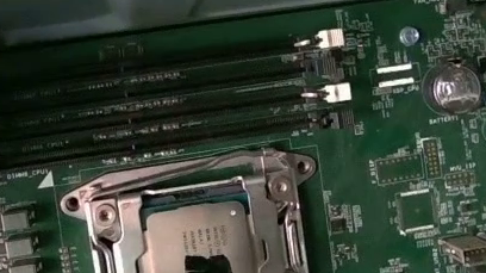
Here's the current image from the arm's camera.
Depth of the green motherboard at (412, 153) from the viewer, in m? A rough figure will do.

Around 0.20 meters.

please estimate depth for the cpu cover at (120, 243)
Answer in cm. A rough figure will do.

Around 18 centimeters.

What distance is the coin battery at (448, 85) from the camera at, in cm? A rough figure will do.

Around 19 centimeters.

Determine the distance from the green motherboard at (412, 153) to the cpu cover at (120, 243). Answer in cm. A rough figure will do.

Around 13 centimeters.

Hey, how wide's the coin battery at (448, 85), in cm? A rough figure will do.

Around 2 centimeters.

